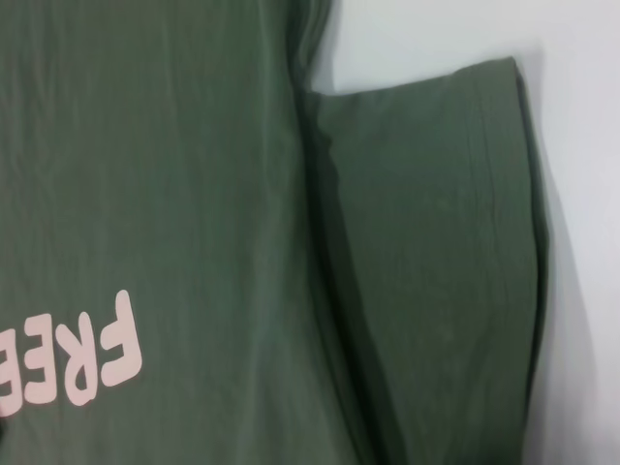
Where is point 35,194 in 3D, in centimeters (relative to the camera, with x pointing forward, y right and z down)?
(38.1, -18.0, -2.6)

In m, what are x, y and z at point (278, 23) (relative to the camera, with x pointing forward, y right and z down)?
(0.265, -0.017, -0.095)

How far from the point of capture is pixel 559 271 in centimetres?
18.9

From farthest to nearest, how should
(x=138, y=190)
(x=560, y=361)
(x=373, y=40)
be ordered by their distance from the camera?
(x=138, y=190), (x=373, y=40), (x=560, y=361)

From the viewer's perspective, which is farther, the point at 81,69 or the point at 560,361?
the point at 81,69

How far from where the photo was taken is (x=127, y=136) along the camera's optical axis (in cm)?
32.9

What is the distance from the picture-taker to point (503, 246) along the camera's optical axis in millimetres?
200

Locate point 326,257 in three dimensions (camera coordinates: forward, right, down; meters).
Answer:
(0.240, 0.005, 0.009)

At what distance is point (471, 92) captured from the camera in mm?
210

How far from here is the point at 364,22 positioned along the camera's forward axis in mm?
242

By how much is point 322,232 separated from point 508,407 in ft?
0.32

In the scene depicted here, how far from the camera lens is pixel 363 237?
0.759ft

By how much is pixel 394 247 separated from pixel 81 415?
0.707 ft

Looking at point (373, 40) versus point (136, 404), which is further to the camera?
point (136, 404)

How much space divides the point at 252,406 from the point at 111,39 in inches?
8.96

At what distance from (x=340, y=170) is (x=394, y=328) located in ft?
0.22

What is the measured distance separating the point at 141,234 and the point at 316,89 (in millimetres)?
127

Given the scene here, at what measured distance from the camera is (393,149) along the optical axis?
0.23 meters

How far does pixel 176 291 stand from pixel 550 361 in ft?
0.59

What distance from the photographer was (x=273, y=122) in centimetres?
26.3

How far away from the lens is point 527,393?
0.19m

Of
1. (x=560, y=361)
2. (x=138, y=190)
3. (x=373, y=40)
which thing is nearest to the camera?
(x=560, y=361)

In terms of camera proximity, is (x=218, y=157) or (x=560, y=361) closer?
(x=560, y=361)
